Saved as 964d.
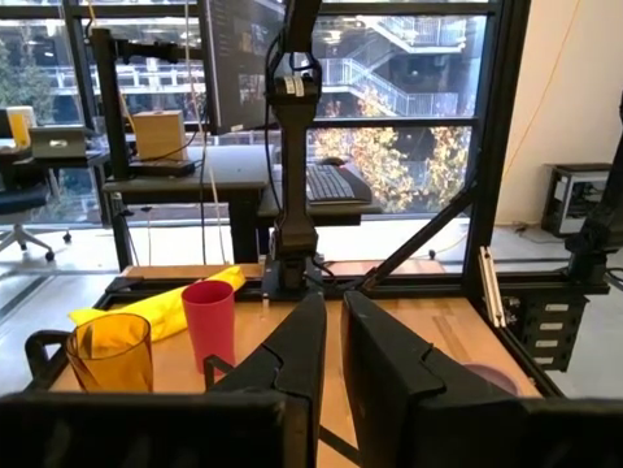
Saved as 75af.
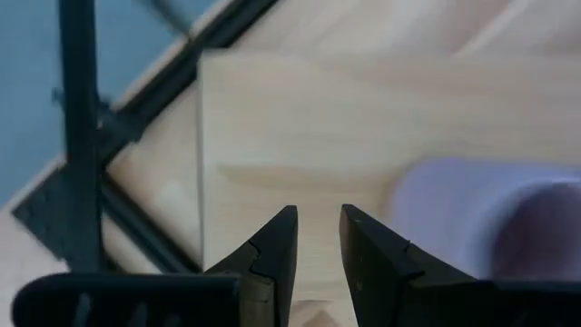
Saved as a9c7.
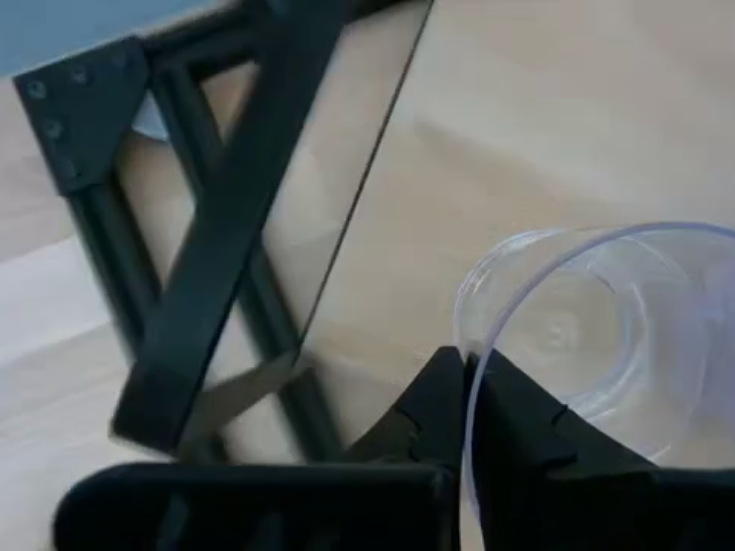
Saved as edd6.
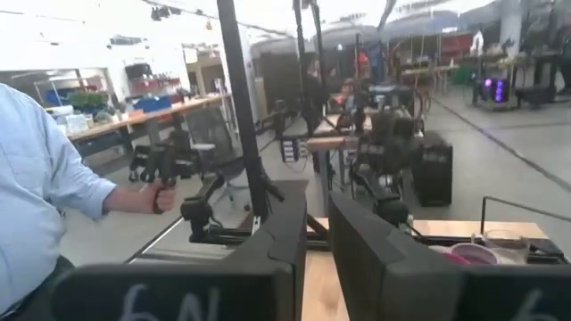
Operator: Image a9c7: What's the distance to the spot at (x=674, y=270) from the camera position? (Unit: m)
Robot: Around 0.20 meters.
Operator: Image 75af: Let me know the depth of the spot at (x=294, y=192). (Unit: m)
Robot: About 0.22 meters.
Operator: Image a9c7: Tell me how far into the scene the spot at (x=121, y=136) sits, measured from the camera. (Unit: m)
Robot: Approximately 0.23 meters.
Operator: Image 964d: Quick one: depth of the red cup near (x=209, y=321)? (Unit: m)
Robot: Around 0.60 meters.
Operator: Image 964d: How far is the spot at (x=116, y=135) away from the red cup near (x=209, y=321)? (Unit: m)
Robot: Straight line: 0.80 meters.
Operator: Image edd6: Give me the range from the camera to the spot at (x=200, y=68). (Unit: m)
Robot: It's roughly 4.79 meters from the lens.
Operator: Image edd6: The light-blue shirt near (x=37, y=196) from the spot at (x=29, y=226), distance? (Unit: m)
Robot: Roughly 0.07 meters.
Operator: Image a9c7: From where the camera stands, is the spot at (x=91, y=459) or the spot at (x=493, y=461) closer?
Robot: Going with the spot at (x=493, y=461).
